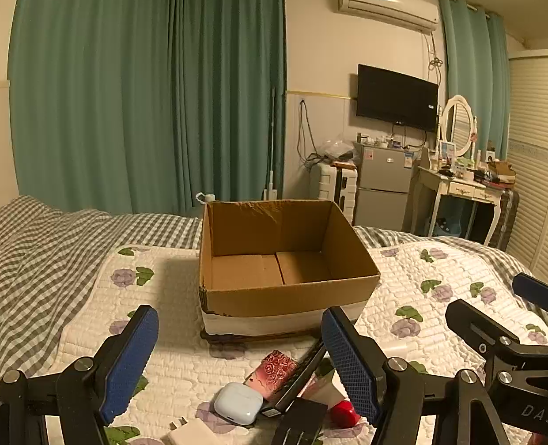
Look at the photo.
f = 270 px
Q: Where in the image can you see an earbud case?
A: column 239, row 402
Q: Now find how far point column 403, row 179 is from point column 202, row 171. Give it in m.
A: ~1.61m
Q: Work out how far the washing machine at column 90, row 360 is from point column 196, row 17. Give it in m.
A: I can't spot any washing machine.
